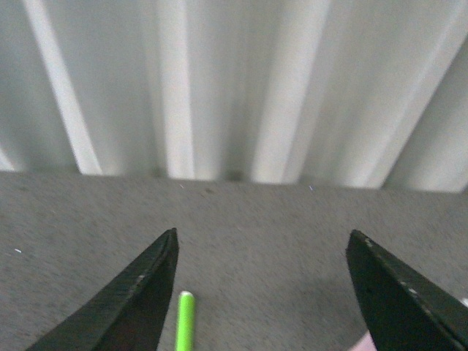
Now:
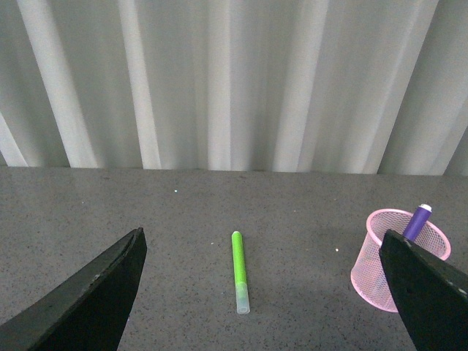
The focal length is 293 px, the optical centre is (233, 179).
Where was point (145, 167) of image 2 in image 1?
[82, 172]
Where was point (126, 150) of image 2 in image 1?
[58, 146]
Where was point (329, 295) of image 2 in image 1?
out of view
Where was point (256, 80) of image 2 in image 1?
[229, 62]
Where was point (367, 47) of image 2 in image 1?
[392, 22]
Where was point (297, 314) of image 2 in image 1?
out of view
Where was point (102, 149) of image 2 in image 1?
[19, 146]
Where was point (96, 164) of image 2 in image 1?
[10, 166]
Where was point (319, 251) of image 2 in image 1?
[300, 323]
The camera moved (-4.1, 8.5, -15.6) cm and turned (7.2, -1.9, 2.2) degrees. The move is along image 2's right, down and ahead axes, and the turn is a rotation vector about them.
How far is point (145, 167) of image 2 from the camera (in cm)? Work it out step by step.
In image 1: (82, 172)
Lens distortion: small
Corrected for the turn = (82, 172) rotated by (-7.2, 1.9, -2.2) degrees = (94, 214)
Parallax in x = 94 - 145 = -51 px
Pixels from centre = 94 - 233 = -139 px
Depth = (focal length * move right - pixels from centre * move ahead) / parallax = (293 * (-4.1) - (-139) * (-15.6)) / (-51) = (-1201.3 - 2168.4) / (-51) = -3369.7 / (-51) = 66.1 cm
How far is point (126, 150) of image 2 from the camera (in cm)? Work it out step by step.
In image 1: (58, 146)
Lens distortion: small
Corrected for the turn = (58, 146) rotated by (-7.2, 1.9, -2.2) degrees = (71, 190)
Parallax in x = 71 - 126 = -55 px
Pixels from centre = 71 - 233 = -162 px
Depth = (focal length * move right - pixels from centre * move ahead) / parallax = (293 * (-4.1) - (-162) * (-15.6)) / (-55) = (-1201.3 - 2527.2) / (-55) = -3728.5 / (-55) = 67.8 cm
